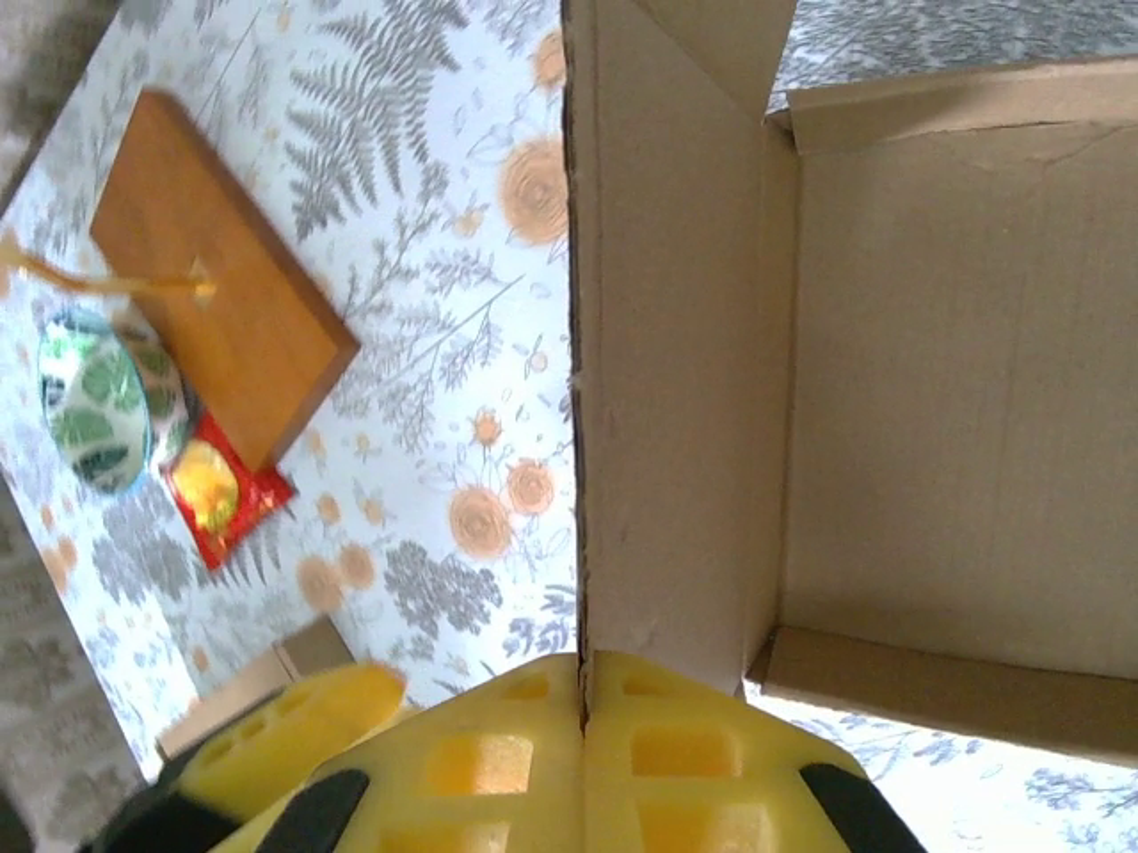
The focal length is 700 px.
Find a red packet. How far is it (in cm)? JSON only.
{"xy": [223, 498], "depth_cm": 45.7}
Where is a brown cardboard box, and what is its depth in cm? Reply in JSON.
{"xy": [313, 649], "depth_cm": 43.2}
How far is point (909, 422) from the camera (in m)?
0.242
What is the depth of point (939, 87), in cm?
20.2
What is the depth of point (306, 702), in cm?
20.9
